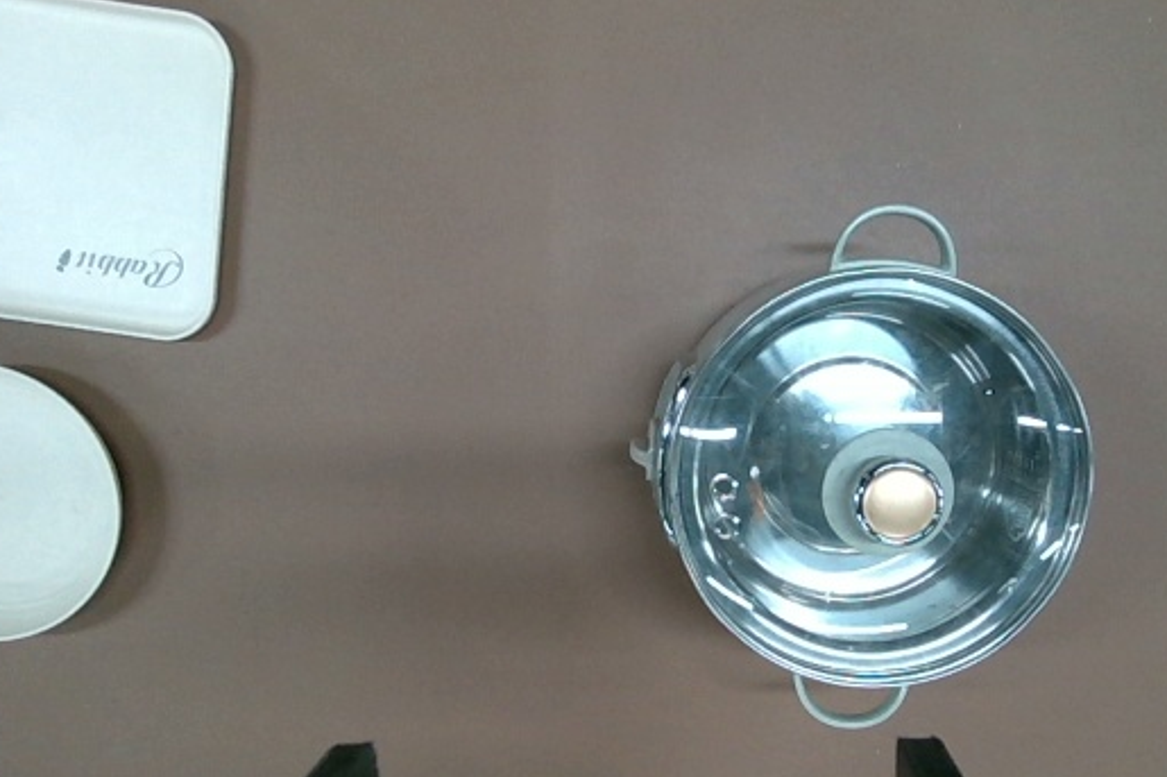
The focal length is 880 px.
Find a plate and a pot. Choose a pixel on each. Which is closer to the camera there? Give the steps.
Plate: pixel (44, 499), depth ≈ 61.5 cm
Pot: pixel (864, 456), depth ≈ 46.2 cm
Comparison: 46.2 < 61.5
Closer to the camera: pot
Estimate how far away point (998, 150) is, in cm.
59.7
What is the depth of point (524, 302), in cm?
61.1
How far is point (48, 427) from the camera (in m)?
0.607
